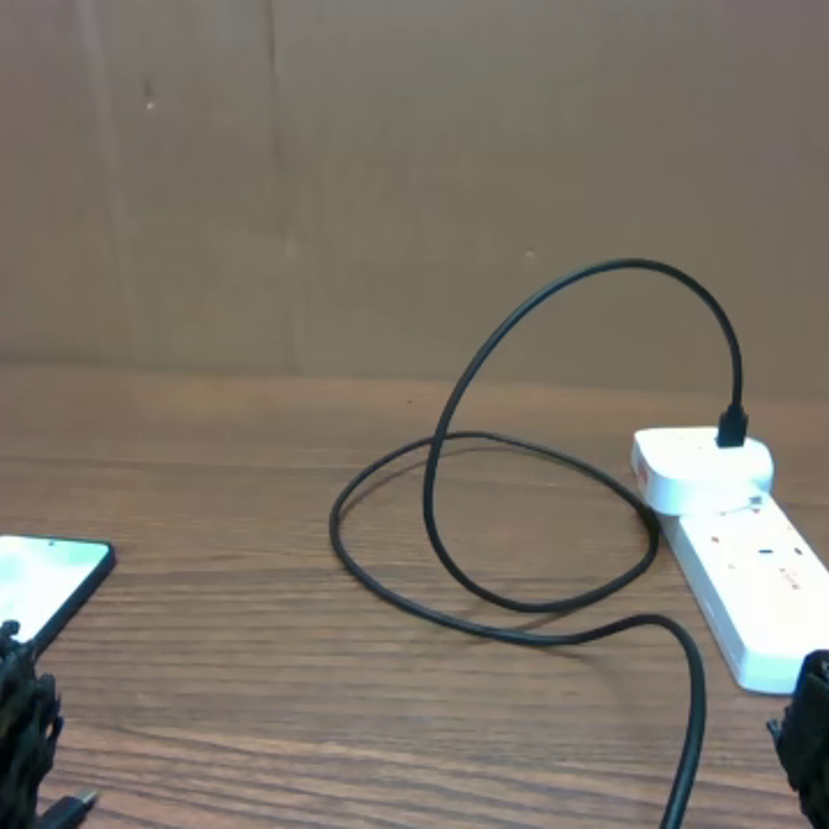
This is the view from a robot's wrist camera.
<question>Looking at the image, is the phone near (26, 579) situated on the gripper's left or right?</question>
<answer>Should be left.</answer>
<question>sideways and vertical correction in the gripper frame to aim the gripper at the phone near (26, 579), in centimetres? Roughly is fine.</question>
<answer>Shift 21 centimetres to the left and 17 centimetres down.</answer>
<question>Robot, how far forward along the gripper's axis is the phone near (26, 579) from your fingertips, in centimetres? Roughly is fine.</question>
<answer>Close to 24 centimetres.</answer>
